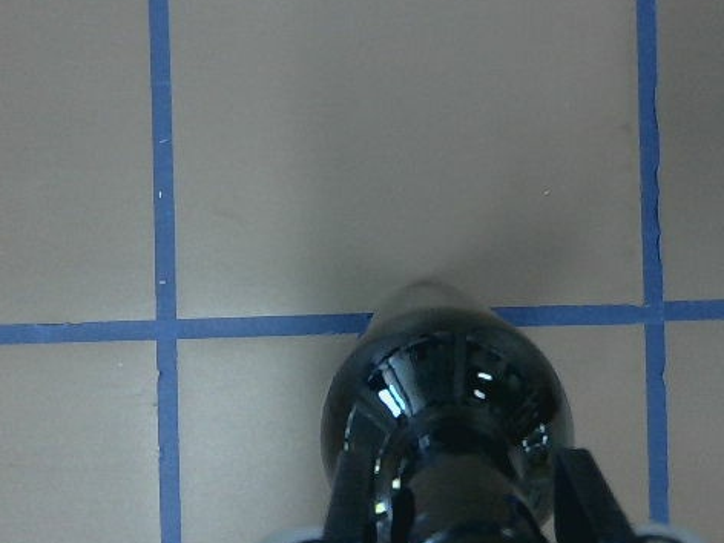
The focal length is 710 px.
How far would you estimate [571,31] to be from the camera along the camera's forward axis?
341 millimetres

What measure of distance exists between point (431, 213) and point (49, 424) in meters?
0.217

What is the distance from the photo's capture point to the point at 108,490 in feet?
1.210

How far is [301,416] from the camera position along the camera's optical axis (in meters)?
0.360

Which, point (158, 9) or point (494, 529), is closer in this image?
point (494, 529)

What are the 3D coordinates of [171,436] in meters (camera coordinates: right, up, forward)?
(-0.094, -0.082, 0.365)

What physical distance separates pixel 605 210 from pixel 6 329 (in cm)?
30.4

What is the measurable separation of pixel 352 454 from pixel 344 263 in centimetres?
20.2

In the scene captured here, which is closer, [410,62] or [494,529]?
[494,529]

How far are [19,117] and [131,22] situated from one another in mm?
73

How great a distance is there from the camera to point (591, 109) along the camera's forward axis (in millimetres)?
342

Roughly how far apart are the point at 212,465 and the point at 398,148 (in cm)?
18.3

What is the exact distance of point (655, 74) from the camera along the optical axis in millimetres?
339

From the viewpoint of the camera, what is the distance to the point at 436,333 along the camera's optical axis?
0.200 metres

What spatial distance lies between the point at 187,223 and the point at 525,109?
0.177 meters

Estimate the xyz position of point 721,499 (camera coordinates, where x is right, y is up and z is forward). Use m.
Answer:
(0.179, -0.114, 0.347)

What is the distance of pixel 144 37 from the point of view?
14.02 inches

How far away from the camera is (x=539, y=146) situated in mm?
345

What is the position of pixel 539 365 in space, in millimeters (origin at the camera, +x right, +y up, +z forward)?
(51, -27, 202)

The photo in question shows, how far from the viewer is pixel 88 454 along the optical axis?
369 millimetres
